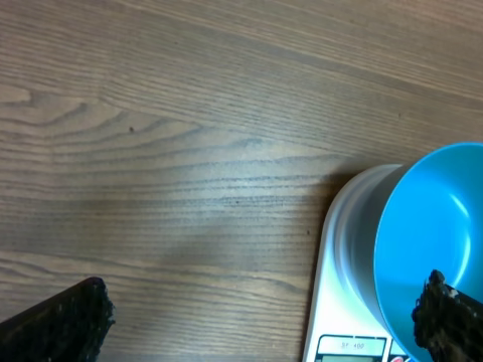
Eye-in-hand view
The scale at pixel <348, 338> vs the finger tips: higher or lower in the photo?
Lower.
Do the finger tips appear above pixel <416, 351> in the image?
Yes.
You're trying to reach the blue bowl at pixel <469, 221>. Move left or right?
Right.
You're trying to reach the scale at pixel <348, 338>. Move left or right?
Right.
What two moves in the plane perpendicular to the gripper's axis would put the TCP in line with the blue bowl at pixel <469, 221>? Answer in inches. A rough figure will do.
7 inches right and 4 inches down.
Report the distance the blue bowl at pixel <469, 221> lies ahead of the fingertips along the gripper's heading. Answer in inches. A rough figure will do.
7 inches.
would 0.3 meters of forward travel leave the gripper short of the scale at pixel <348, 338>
No.
